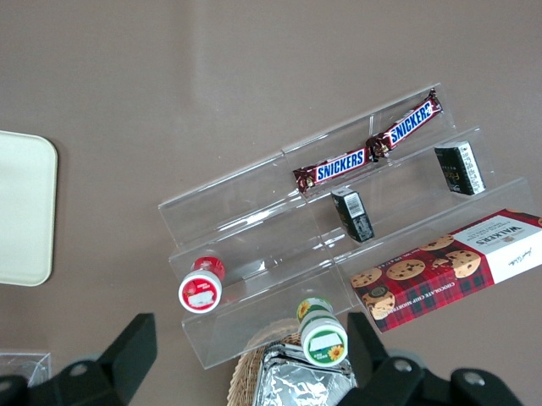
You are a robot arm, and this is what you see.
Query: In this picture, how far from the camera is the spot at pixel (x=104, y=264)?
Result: I'd say 58.2cm.
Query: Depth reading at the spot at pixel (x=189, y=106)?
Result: It's 55.8cm away.
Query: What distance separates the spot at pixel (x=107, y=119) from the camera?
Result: Somewhere near 55.3cm.
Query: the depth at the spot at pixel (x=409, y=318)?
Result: 37.9cm or so.
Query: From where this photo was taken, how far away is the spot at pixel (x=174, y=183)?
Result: Looks like 57.0cm.
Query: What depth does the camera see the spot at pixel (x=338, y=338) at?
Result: 34.0cm or so.
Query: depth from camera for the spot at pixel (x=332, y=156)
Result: It's 54.6cm away.
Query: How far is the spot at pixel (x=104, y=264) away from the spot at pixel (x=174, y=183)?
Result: The distance is about 18.7cm.
